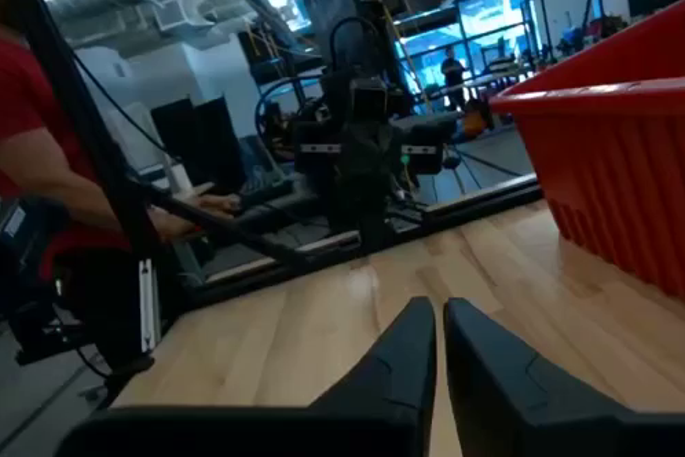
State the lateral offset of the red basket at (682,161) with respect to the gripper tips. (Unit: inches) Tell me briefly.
Should be 7.0 in to the right.

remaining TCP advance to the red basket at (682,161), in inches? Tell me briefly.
Roughly 7.8 in.

